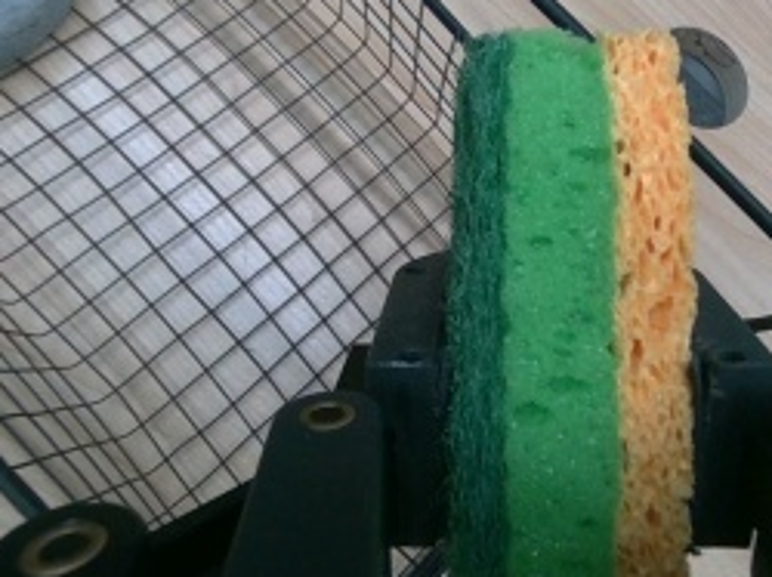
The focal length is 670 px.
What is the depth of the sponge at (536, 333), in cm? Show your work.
Physical size: about 2.6 cm
Edge pixels: (449, 333), (687, 333)
Apparent size = 687 - 449 = 238 px
Distance = focal length * physical size / apparent size = 670 * 2.6 / 238 = 7.3 cm
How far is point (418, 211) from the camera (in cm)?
24.5
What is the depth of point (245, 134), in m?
0.24
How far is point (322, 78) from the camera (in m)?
0.25
